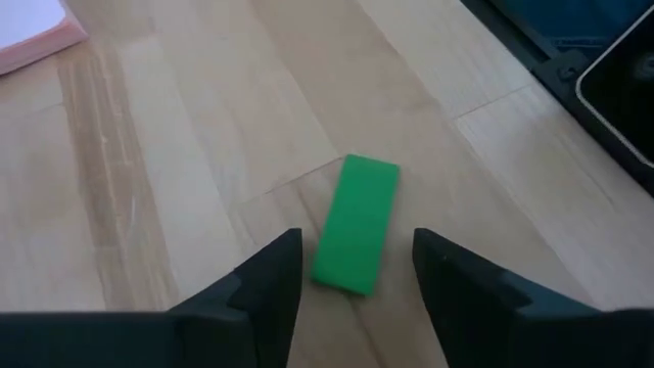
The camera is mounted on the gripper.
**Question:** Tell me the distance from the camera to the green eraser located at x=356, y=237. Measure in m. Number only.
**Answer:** 0.106

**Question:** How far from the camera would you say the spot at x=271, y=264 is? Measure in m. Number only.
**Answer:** 0.079

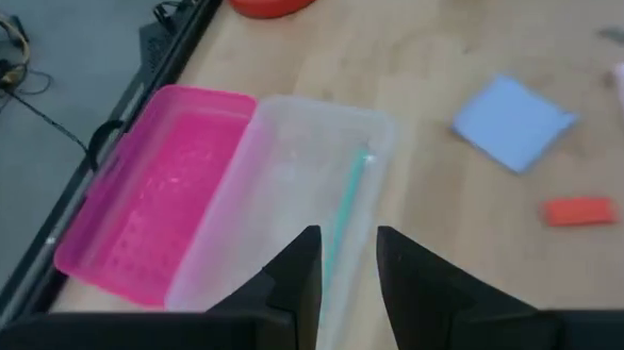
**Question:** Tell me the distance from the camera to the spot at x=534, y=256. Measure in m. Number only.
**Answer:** 0.254

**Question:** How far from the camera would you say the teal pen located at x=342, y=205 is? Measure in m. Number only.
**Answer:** 0.305

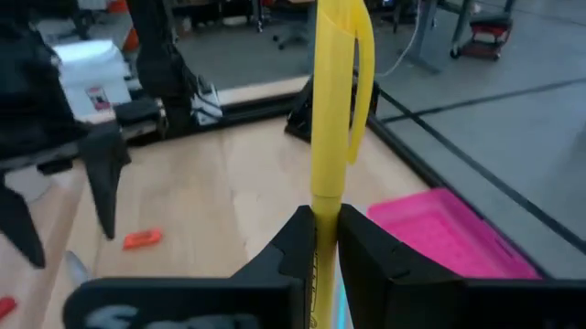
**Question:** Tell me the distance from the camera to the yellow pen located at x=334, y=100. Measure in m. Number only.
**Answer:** 0.085

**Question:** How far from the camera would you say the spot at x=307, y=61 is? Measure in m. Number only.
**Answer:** 3.115

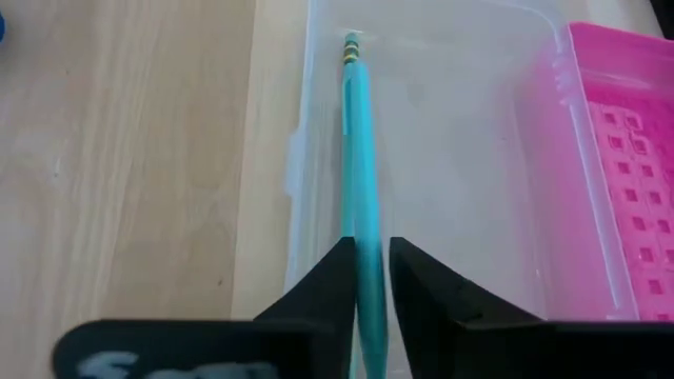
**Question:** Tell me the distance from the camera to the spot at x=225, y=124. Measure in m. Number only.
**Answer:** 0.163

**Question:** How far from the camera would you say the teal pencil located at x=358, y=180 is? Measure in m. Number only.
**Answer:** 0.114

